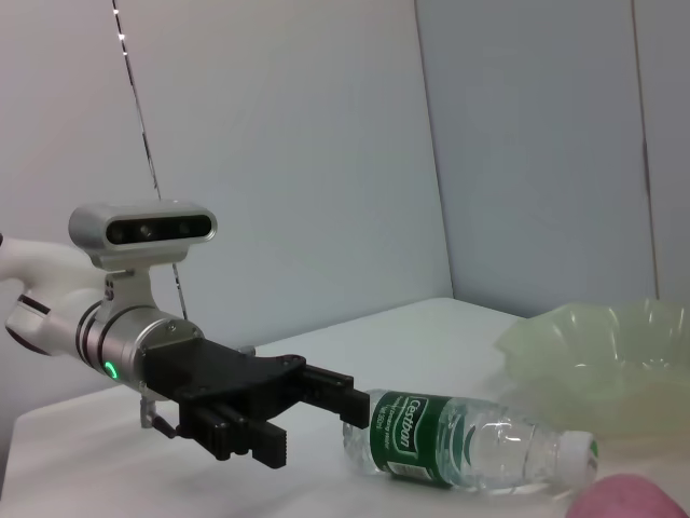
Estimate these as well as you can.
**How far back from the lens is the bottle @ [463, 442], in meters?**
0.436 meters

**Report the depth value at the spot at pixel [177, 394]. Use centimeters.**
38.2 centimeters

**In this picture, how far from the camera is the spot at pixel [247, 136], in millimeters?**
878 millimeters

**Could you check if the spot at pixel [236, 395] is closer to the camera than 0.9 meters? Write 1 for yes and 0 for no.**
1

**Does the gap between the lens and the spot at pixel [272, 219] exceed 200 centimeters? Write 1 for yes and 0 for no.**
0

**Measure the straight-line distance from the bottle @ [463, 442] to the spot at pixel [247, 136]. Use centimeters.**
56.9 centimeters

